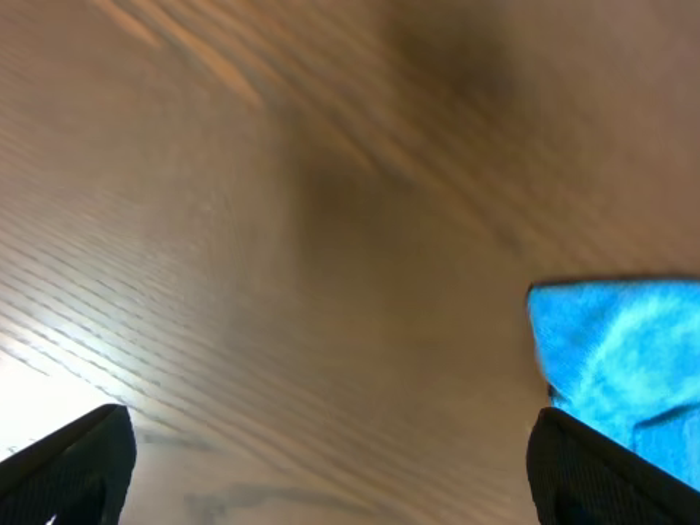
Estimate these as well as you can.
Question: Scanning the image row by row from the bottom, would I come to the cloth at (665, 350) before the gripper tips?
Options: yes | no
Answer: no

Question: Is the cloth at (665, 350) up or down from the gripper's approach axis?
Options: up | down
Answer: down

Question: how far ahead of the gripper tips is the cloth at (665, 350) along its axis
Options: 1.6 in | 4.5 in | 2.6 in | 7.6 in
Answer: 7.6 in

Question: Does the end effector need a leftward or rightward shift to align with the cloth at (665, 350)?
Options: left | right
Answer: right

